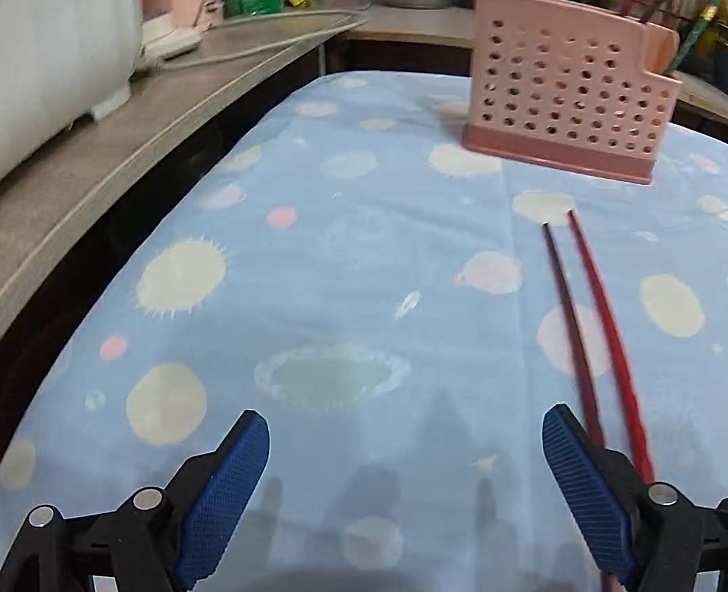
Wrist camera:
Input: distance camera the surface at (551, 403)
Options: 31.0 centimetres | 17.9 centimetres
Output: 17.9 centimetres
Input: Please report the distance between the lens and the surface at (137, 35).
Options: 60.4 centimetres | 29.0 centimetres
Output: 29.0 centimetres
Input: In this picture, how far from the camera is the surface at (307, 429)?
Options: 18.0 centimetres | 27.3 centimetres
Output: 18.0 centimetres
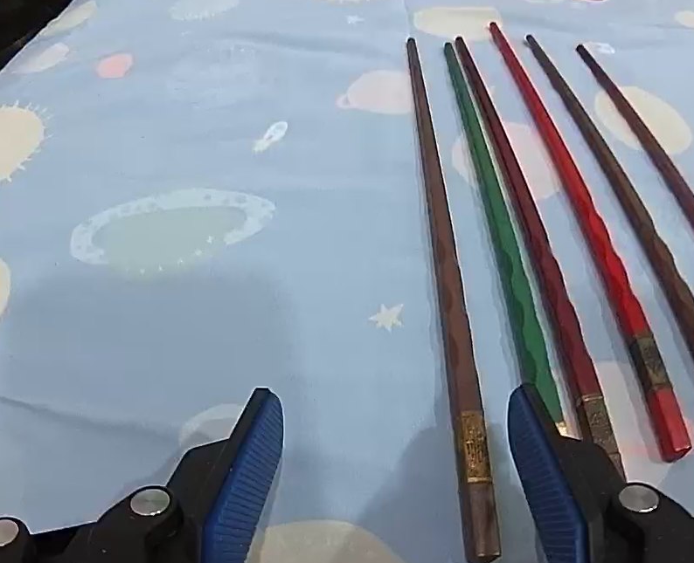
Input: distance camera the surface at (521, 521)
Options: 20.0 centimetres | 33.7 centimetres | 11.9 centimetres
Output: 11.9 centimetres
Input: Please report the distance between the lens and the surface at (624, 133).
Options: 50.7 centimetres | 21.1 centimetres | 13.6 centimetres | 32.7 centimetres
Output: 21.1 centimetres
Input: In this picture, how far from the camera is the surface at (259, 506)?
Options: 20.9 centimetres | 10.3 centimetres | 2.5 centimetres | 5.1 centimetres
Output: 10.3 centimetres
